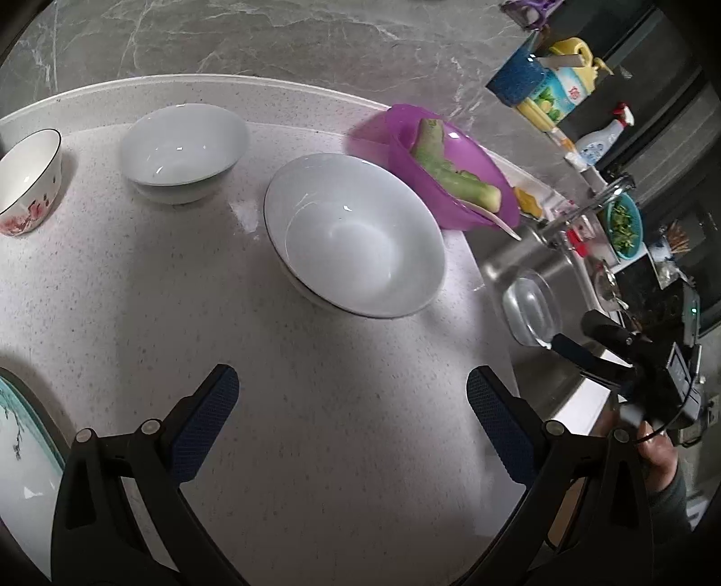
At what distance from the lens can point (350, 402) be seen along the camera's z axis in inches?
9.98

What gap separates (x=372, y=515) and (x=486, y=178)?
61.9 cm

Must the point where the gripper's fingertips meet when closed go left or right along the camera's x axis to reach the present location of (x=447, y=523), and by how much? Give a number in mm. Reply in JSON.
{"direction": "right", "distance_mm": 111}

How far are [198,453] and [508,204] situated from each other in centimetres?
59.5

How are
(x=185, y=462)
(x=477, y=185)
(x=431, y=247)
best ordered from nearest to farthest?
(x=185, y=462), (x=431, y=247), (x=477, y=185)

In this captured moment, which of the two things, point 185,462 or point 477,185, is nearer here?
point 185,462

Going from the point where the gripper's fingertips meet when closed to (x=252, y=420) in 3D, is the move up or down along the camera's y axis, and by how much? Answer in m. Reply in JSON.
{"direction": "down", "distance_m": 0.072}

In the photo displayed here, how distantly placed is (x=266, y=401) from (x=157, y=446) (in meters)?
0.17

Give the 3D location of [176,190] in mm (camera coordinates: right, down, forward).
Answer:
(-174, -99, 223)

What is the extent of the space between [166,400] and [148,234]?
0.529 ft

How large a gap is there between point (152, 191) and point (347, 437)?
0.997 feet

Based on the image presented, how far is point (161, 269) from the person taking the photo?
220 millimetres

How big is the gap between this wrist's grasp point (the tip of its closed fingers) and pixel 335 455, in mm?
150

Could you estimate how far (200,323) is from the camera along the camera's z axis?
0.22 metres

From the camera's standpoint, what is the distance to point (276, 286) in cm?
26.9

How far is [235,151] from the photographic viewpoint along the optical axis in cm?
27.8

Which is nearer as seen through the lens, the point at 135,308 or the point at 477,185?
the point at 135,308

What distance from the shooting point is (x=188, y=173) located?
0.27 meters

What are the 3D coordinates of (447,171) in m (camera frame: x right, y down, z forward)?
(0.161, -0.207, 0.431)

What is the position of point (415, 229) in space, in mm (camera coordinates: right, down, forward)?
(74, -75, 324)

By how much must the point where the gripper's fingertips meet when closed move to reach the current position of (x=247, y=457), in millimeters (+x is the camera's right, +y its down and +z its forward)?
(-88, 103, 62)

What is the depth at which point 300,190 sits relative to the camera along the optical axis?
0.909 feet

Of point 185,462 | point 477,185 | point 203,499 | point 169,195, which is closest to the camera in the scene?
point 185,462

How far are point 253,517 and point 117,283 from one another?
24.2 cm

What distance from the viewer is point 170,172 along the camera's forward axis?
10.04 inches

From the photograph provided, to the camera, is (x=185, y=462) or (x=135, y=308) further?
(x=135, y=308)

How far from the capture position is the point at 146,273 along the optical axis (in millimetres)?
210
